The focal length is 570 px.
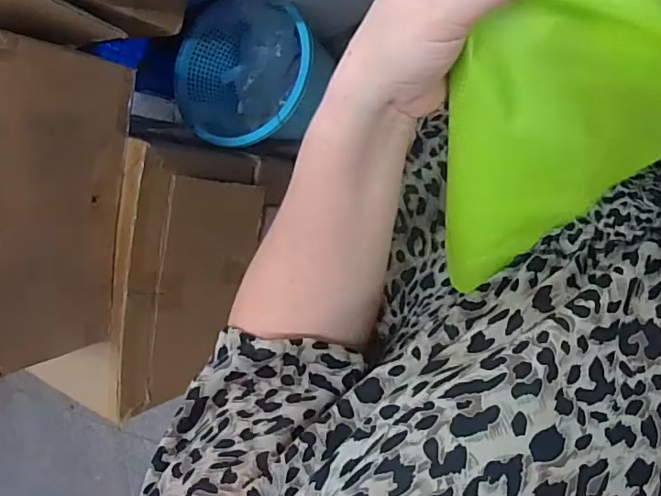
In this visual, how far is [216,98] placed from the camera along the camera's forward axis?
1022mm

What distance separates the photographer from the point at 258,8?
0.90m

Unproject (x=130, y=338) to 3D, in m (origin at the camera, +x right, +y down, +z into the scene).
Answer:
(-0.284, 0.126, 0.747)

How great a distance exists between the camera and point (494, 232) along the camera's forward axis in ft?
1.03

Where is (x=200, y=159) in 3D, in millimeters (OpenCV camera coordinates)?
(-188, -122, 778)

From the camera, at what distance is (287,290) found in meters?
0.33

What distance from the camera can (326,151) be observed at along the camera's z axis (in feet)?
0.93

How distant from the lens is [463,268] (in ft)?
1.12

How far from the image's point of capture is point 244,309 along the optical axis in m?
0.36

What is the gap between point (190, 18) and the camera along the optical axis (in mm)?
968

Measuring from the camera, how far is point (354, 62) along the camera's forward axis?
0.25 meters
